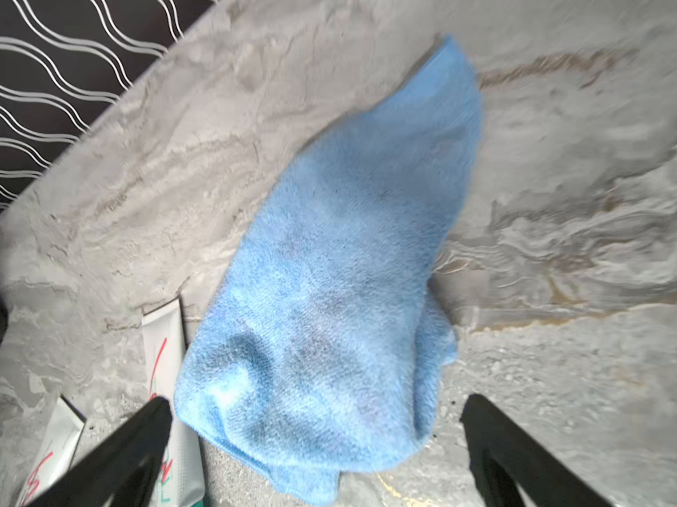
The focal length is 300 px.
Checking: how far is the cloth at (x=337, y=268) from my camera right now? -> Roughly 18.1 cm
Camera-to-spot at pixel (x=124, y=194) range? -> Roughly 28.8 cm
Relative to the spot at pixel (x=594, y=418), how far back does the spot at pixel (x=122, y=254) sit? -> Roughly 12.3 cm
Guess how far the spot at pixel (x=538, y=133) is from the lens. -> Roughly 17.4 cm
Given the spot at pixel (x=221, y=186) and the spot at pixel (x=333, y=160), return the one closer to the camera. -> The spot at pixel (x=333, y=160)
Estimate how far from the lens the spot at pixel (x=395, y=452) is. -> Roughly 15.2 cm
Next, the distance between the spot at pixel (x=395, y=452) and the cloth at (x=337, y=268). -> Roughly 9.3 cm
